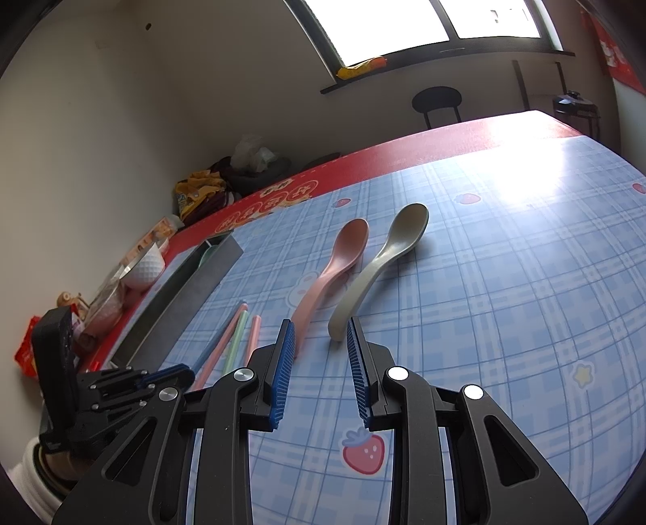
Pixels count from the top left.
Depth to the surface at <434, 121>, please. roughly 946 mm
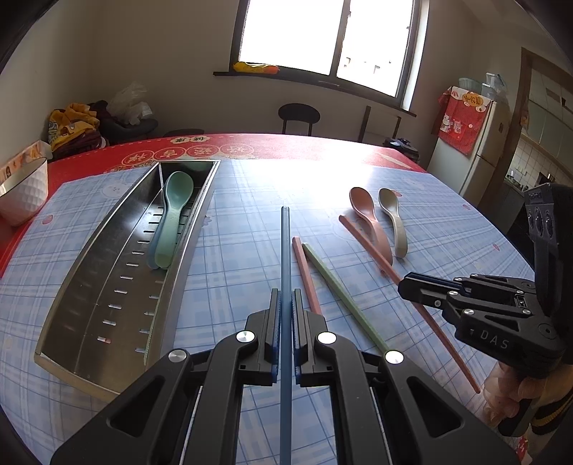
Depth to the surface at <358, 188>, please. roughly 309 mm
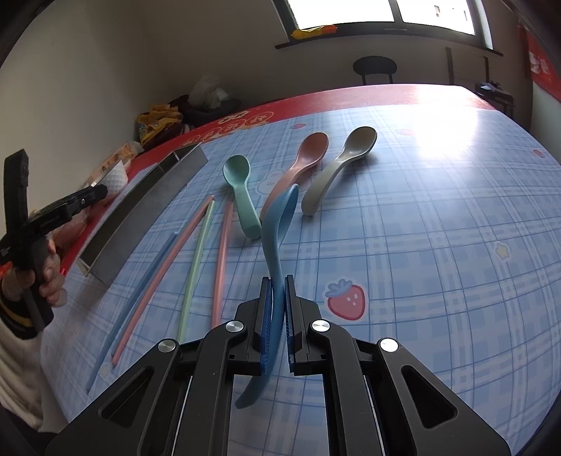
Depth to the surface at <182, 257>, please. roughly 207 mm
